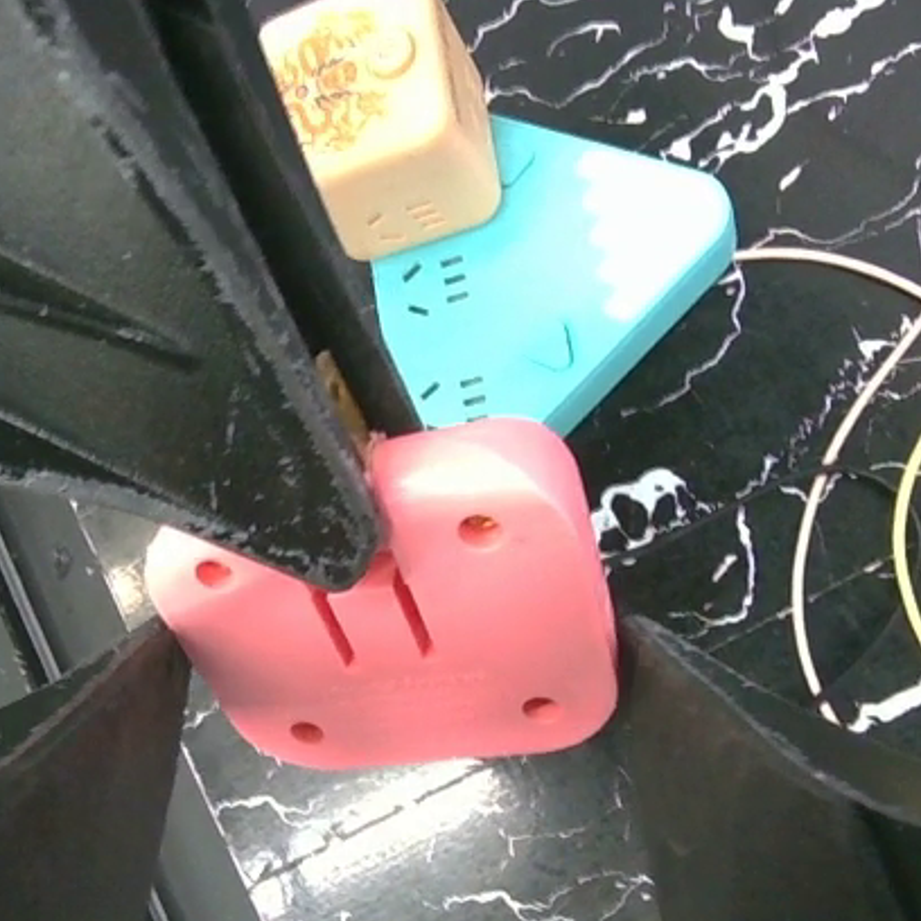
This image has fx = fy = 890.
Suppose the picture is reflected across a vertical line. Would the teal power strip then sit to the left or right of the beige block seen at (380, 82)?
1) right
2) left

2

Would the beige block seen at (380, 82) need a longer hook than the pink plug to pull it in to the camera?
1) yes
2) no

1

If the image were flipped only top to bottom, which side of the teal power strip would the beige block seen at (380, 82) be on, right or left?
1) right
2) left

2

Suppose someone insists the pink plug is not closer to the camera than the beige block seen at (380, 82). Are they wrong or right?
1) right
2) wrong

2

